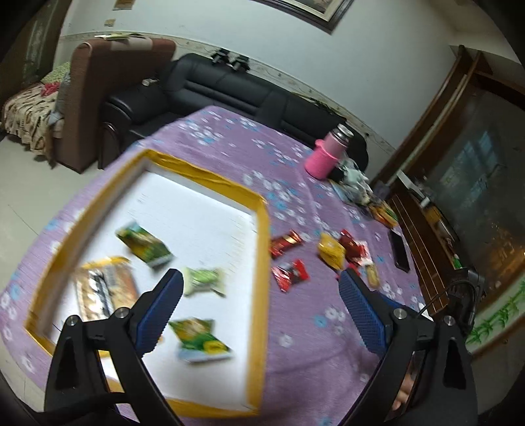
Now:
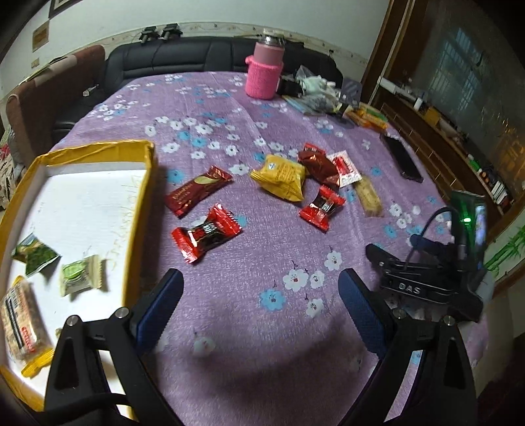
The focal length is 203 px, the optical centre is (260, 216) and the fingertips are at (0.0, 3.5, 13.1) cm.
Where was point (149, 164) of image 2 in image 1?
[265, 217]
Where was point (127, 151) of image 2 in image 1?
[241, 195]
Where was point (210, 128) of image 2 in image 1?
[288, 197]
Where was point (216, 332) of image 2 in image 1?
[292, 333]
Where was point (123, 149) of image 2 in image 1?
[238, 192]
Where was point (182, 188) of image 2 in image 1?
[276, 240]
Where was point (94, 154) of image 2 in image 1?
[209, 181]
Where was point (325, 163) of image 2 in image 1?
[355, 248]
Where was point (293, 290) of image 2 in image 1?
[330, 318]
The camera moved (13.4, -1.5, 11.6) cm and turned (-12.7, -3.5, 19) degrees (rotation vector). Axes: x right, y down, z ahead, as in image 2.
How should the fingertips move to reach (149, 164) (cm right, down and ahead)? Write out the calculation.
In image 1: (265, 217)
Lens distortion: too large to triangulate
Depth ≈ 18.2 cm
Right of the camera ≈ -11.6 cm
Down from the camera ≈ -5.4 cm
From the fingertips = (right, down, depth) - fingertips = (-11.6, -5.4, 18.2) - (0.0, 3.5, 13.1) = (-11.6, -8.9, 5.1) cm
Between the fingers? no
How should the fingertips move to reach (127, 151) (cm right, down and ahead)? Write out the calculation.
In image 1: (241, 195)
Lens distortion: too large to triangulate
Depth ≈ 20.7 cm
Right of the camera ≈ -16.9 cm
Down from the camera ≈ -8.2 cm
From the fingertips = (right, down, depth) - fingertips = (-16.9, -8.2, 20.7) - (0.0, 3.5, 13.1) = (-16.9, -11.7, 7.6) cm
Between the fingers? no
